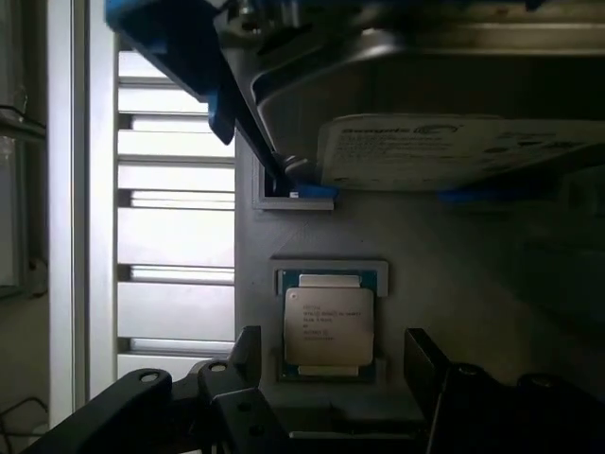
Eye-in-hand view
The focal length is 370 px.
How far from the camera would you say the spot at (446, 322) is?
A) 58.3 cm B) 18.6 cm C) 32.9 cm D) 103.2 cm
B
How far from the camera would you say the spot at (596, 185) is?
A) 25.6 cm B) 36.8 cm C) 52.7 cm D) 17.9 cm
D
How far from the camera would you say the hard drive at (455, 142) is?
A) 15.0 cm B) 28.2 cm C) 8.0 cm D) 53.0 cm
C
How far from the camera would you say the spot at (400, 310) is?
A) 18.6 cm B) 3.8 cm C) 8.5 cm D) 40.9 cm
A
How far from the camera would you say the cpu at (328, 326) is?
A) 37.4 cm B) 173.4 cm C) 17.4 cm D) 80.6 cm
C
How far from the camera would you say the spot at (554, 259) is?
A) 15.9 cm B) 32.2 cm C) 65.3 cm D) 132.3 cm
A
